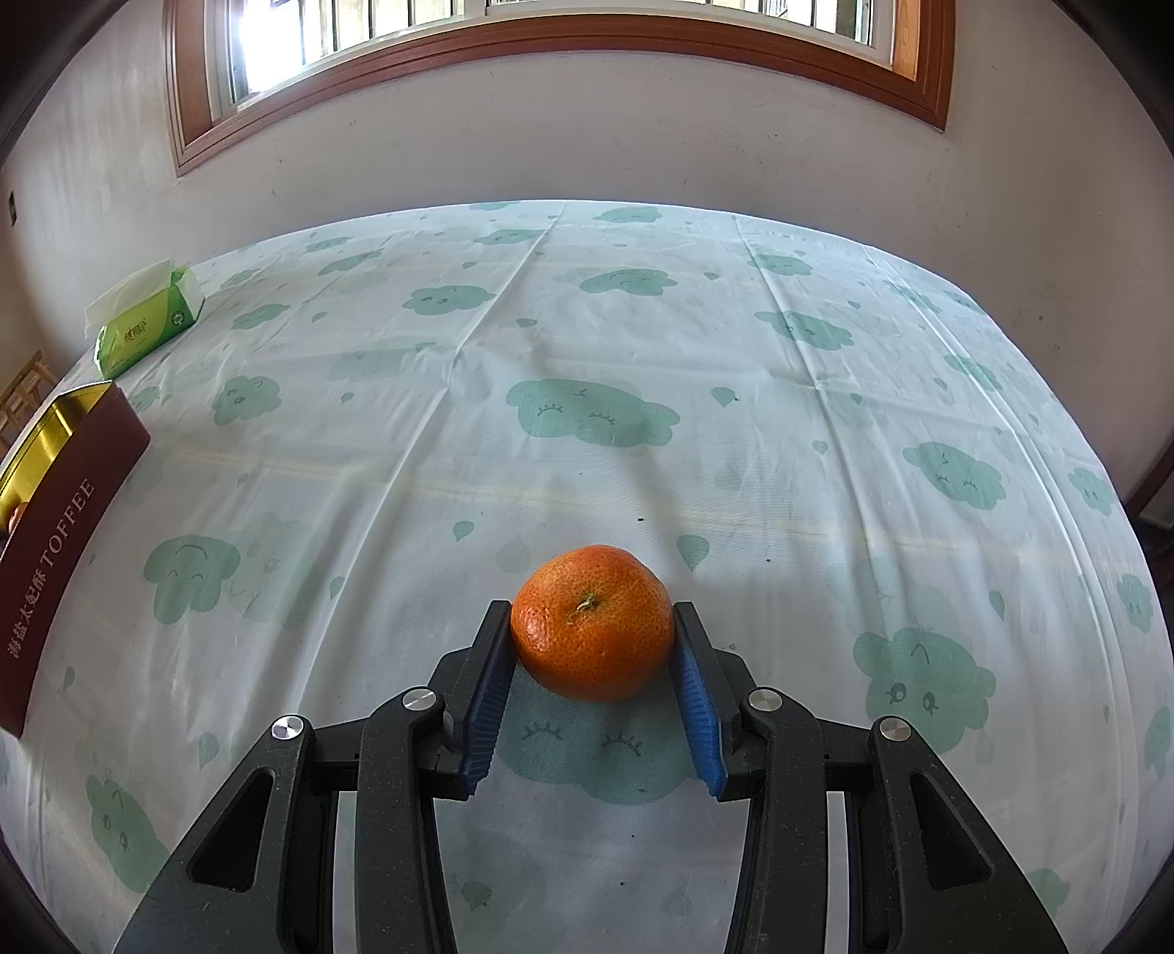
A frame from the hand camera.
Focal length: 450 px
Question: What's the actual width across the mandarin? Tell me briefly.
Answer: About 3.8 cm across.

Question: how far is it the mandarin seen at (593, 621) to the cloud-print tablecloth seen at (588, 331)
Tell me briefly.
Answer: It comes to 17.9 cm.

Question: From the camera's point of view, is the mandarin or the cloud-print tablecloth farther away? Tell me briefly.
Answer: The cloud-print tablecloth, by depth.

